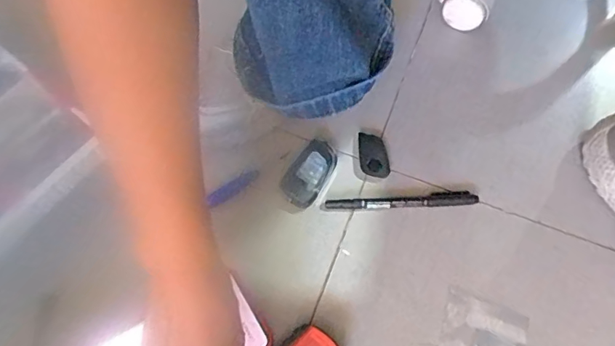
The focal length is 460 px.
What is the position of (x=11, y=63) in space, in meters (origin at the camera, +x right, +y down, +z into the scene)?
(-0.266, -0.098, 0.416)

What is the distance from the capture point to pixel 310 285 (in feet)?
1.305

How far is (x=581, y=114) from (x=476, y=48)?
126 mm

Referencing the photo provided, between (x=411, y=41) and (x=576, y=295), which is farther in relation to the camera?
(x=411, y=41)

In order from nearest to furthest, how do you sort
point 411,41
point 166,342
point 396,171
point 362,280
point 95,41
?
point 95,41 → point 166,342 → point 362,280 → point 396,171 → point 411,41

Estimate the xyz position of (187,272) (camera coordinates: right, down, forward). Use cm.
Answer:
(-7.3, 6.1, 28.2)

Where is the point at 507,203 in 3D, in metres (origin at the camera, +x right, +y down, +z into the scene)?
(0.186, 0.029, 0.432)

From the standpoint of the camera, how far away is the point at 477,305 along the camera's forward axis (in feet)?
1.290

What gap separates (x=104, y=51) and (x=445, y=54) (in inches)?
14.91

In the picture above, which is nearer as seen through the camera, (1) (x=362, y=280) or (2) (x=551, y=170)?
(1) (x=362, y=280)

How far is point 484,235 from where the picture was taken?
1.374ft

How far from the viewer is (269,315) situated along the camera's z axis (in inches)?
15.14

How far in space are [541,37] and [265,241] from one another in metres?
0.380

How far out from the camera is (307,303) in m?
0.390

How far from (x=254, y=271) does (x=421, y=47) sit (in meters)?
0.296

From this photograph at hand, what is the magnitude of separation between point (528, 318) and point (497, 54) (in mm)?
278

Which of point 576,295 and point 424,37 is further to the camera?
point 424,37

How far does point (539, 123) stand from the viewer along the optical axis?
469 millimetres

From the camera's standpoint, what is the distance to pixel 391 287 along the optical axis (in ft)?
1.297

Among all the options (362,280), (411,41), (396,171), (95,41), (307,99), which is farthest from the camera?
(411,41)

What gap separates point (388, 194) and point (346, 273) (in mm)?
85

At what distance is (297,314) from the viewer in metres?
0.386

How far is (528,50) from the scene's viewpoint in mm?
510
